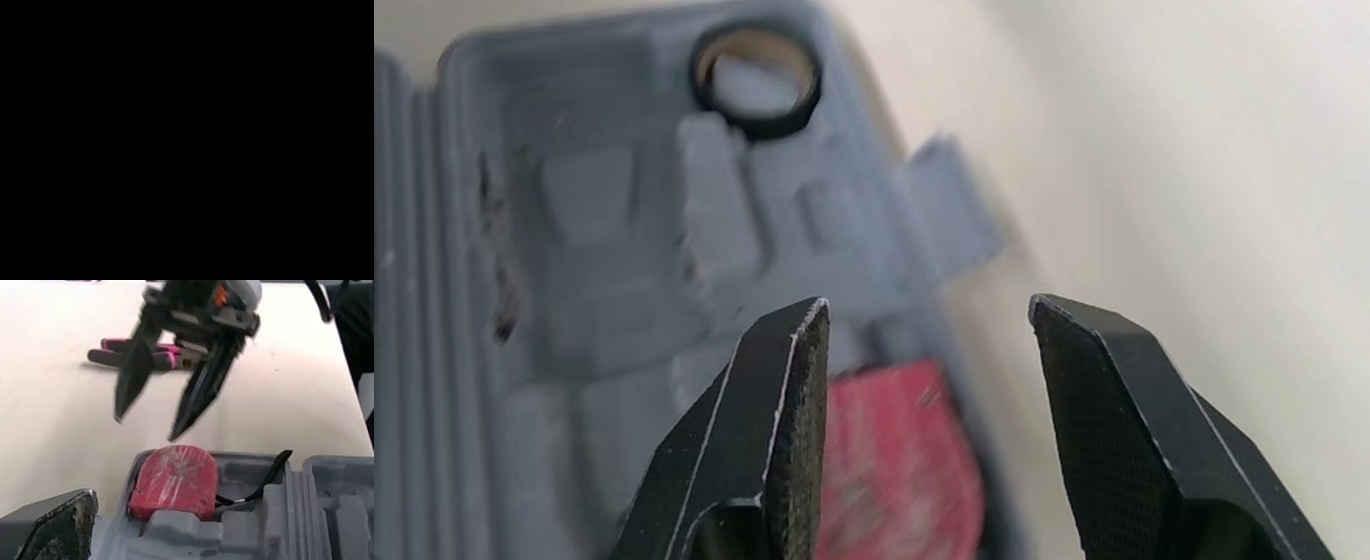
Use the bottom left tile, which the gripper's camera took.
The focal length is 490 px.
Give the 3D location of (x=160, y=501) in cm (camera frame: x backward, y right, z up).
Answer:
(-32.8, -1.6, -5.5)

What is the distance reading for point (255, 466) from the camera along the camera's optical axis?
1.159 feet

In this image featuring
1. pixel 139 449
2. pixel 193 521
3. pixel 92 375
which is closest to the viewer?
pixel 193 521

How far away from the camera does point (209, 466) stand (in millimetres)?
352

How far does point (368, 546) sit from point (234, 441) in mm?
142

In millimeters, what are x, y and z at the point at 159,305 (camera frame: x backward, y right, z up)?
(-325, -16, 73)

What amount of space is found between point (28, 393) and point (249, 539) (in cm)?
30.0

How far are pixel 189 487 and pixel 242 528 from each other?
49mm

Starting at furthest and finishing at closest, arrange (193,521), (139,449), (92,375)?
(92,375) > (139,449) > (193,521)

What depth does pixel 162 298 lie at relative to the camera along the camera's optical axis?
0.321m

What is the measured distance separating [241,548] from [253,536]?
1.2 cm

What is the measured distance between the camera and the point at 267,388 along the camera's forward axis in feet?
1.564

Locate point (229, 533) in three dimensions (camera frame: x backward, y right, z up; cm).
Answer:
(-30.9, 2.8, -7.3)

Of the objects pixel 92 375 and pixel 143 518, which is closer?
pixel 143 518

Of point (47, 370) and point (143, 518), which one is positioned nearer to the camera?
point (143, 518)

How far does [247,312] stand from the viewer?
0.346 meters

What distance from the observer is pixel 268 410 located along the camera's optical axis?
1.437ft

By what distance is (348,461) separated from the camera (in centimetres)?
34.7

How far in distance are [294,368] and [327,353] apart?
49 millimetres

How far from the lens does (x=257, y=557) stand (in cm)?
28.8

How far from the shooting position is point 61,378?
52.6 cm

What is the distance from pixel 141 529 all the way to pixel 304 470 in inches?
4.78
